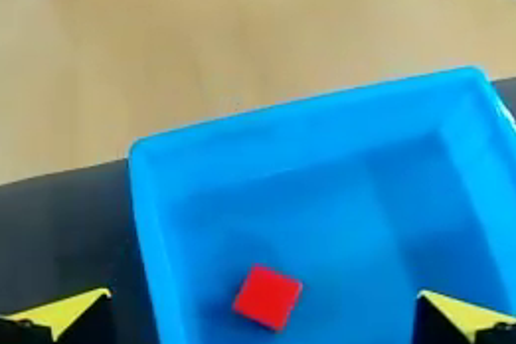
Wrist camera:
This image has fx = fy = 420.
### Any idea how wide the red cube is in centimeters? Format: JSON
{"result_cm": 3.0}

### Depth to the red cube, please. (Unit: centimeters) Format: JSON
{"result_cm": 21.7}

